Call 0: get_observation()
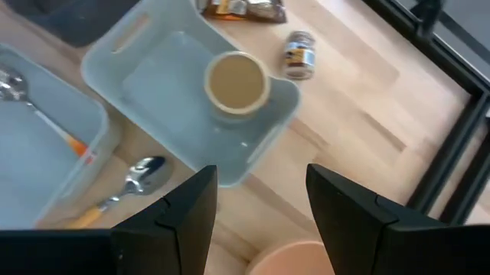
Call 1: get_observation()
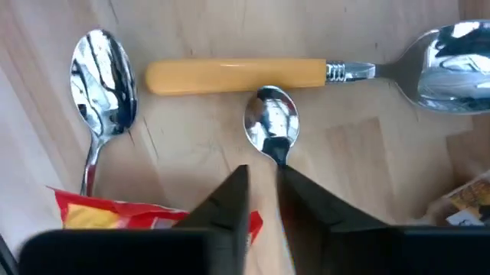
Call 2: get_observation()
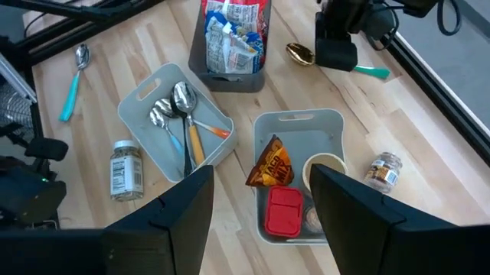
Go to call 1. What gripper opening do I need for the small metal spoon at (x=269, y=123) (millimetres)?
The small metal spoon at (x=269, y=123): about 30mm.
